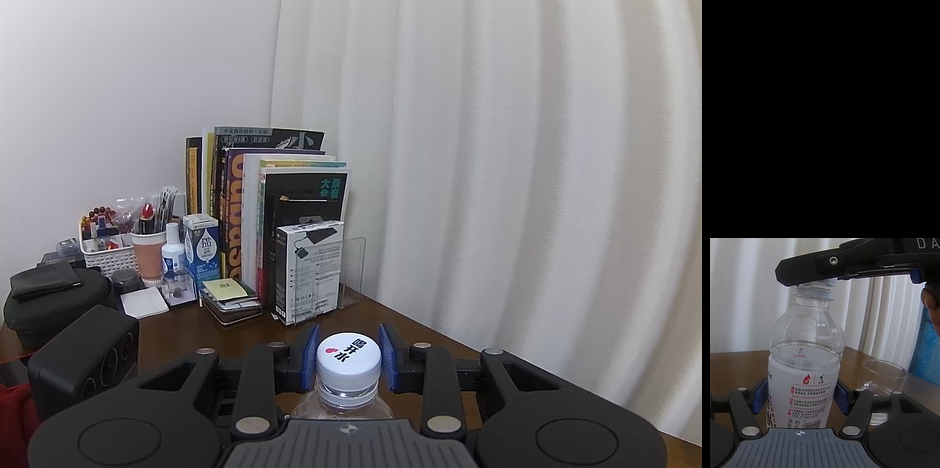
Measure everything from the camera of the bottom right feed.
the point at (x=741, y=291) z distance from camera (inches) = 16.3
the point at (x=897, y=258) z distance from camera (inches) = 2.6
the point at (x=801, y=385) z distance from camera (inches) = 4.5
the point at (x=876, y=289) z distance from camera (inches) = 28.4
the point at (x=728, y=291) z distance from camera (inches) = 15.4
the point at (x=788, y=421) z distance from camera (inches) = 4.8
